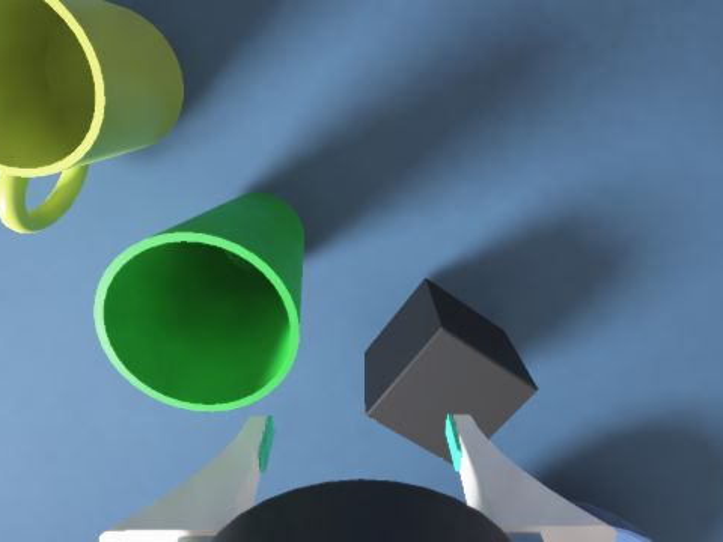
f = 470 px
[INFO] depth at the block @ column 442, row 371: 22.9 cm.
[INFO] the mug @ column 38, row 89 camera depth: 22.8 cm.
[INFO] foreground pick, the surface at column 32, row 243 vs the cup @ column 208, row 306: The cup @ column 208, row 306.
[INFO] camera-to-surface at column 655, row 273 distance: 27.7 cm.
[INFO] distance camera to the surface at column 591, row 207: 26.2 cm.
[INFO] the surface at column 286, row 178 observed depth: 25.7 cm.
